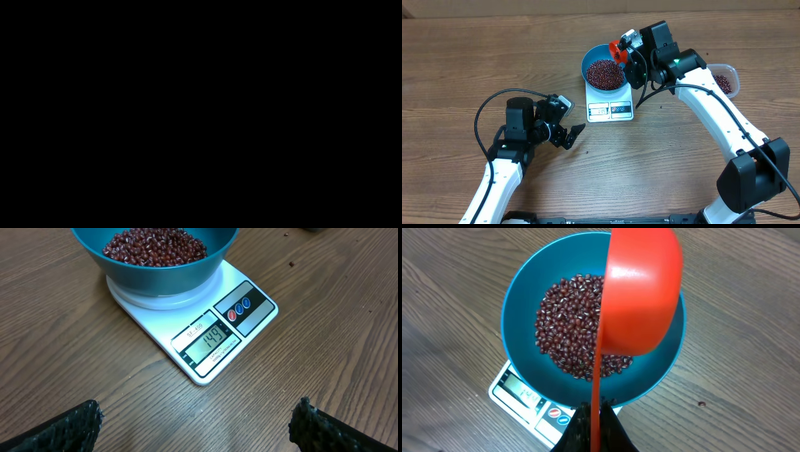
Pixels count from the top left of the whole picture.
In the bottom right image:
Query: Estimate depth: the spot at pixel (422, 372). Tell me briefly.
Result: 28.7 cm from the camera.
Query: Between the spot at pixel (430, 264) and the bowl at (520, 309), which is nearer the lens? Answer in a sentence.
Result: The bowl at (520, 309) is nearer.
Query: Tell me the distance between the spot at pixel (647, 312) and the bowl at (520, 309). Tell me briefly.
Result: 16.1 cm
Query: Report the depth value at the spot at pixel (572, 432). Answer in a sentence.
Result: The camera is 6.4 cm from the spot at pixel (572, 432).
Query: Need depth of the spot at pixel (637, 397) from the camera. Tell me briefly.
Result: About 16.3 cm from the camera.
Query: what is distance of the spot at pixel (647, 312) to the camera
Tell me briefly.
Result: 8.0 cm.
